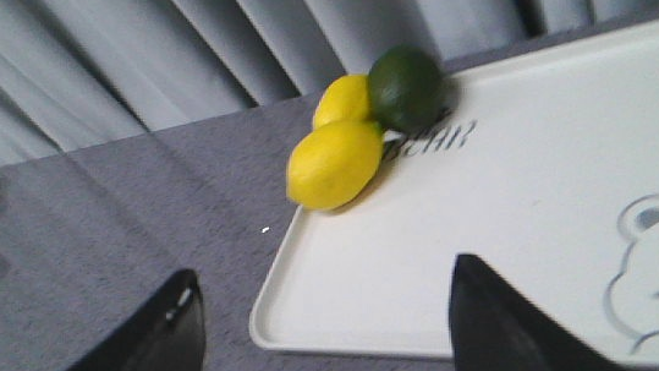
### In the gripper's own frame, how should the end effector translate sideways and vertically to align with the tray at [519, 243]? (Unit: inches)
Right 4.8 inches, down 4.9 inches.

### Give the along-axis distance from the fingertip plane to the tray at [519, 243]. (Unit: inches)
About 9.5 inches.

